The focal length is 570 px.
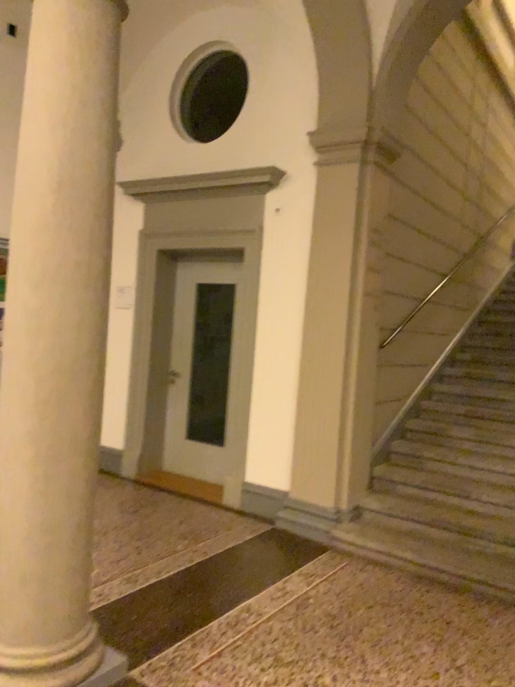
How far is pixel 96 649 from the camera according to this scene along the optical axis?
231cm

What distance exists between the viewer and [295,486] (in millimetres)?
4457

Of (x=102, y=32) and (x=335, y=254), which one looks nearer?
(x=102, y=32)

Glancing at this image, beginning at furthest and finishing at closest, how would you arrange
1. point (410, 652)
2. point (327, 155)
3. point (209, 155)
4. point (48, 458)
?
point (209, 155), point (327, 155), point (410, 652), point (48, 458)

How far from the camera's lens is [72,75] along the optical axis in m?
2.15

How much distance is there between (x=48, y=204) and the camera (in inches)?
84.7

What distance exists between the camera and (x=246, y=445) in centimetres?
472

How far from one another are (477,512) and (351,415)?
1.07 meters

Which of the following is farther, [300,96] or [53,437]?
[300,96]

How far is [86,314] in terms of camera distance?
2207 mm

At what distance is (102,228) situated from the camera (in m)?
2.21

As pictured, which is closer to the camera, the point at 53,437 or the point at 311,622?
the point at 53,437

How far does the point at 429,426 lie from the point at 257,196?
2463 mm

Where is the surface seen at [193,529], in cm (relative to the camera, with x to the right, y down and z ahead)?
(-45, 136, 405)

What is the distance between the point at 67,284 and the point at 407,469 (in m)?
3.23

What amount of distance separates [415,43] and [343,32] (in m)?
0.51

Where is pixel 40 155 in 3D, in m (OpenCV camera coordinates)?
(-0.82, -0.68, 2.15)

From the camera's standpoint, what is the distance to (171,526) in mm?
4082

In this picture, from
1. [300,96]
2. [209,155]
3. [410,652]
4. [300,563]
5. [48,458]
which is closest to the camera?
[48,458]

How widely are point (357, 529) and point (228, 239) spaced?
100 inches

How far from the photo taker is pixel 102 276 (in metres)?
2.21

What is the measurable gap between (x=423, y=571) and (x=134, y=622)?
1.81m

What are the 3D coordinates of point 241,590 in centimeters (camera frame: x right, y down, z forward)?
(-8, 141, 316)
